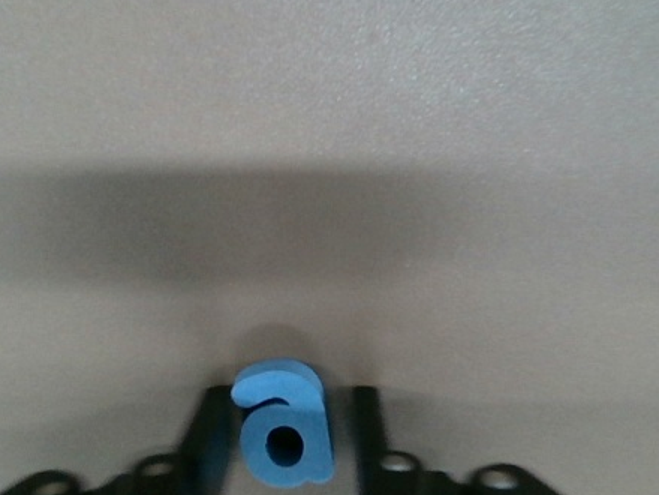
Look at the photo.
Operator: How far is it from the spot at pixel <53, 357> over to the spot at pixel <131, 210> (inches)? Number only.
Robot: 1.8
Operator: How far does the spot at pixel <131, 210> lie from the point of view of this shot (inches)? Number only.
Robot: 5.7
Operator: Which is nearer to the camera, would you say: the spot at pixel <536, 167> or the spot at pixel <390, 467>?
Robot: spot at pixel <390, 467>
Operator: Find the depth of the spot at pixel <373, 114>. In inches, please. Number only.
Robot: 5.5
